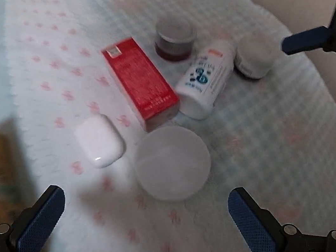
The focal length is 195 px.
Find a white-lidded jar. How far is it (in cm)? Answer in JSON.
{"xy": [255, 56], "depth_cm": 21.8}
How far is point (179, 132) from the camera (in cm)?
18.6
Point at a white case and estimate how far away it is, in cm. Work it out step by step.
Position in the image: (99, 141)
Endpoints: (83, 151), (117, 129)
Size in the image = √((117 - 83)² + (151 - 129)²) = 40 px
Physical size ≈ 4.6 cm
Distance from the camera = focal length · physical size / size in the image = 195 · 4.6 / 40 = 22.4 cm
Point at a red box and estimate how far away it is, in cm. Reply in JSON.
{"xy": [139, 83], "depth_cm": 19.6}
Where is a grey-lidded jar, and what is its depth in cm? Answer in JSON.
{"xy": [175, 39], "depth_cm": 21.9}
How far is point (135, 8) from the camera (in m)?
0.292
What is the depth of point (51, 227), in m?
0.086
